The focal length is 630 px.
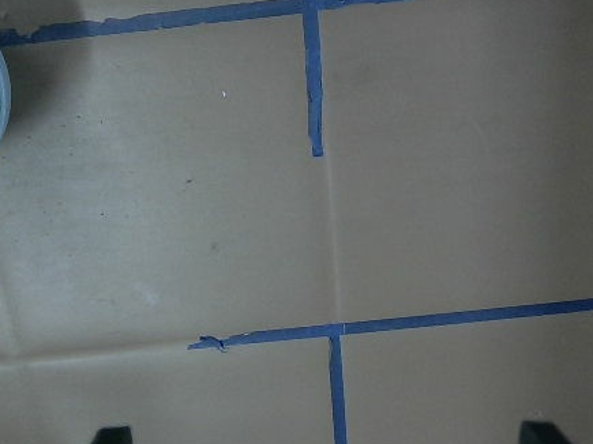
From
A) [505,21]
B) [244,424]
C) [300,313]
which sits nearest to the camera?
[505,21]

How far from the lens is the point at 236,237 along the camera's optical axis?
455mm

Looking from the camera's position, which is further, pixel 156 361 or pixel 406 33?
pixel 156 361

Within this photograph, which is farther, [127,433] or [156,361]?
[156,361]

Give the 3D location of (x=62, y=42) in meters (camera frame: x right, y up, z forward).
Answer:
(-0.153, 0.117, 0.404)

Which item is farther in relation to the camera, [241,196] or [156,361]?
[156,361]

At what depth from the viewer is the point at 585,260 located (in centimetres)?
47.1

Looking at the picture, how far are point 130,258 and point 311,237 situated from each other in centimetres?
13.3

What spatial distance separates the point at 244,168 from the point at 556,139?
0.22 metres

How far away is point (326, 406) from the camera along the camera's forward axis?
508 mm

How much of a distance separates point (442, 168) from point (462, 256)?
7.1 centimetres

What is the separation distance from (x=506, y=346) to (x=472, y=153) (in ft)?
0.53

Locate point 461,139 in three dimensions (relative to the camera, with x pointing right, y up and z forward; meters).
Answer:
(0.113, 0.057, 0.434)

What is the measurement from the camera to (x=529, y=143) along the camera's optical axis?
437 millimetres

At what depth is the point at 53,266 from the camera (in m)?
0.46

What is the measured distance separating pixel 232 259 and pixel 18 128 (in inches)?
6.82

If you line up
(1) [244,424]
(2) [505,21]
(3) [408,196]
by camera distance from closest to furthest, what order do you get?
(2) [505,21]
(3) [408,196]
(1) [244,424]

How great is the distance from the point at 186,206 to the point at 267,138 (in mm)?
76

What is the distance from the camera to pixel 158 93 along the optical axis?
417 millimetres

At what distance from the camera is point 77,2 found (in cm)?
39.6

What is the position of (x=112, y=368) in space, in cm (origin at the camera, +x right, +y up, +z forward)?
(-14.3, -11.4, 48.9)

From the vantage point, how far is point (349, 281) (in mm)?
470

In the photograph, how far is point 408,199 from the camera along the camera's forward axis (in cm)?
44.9
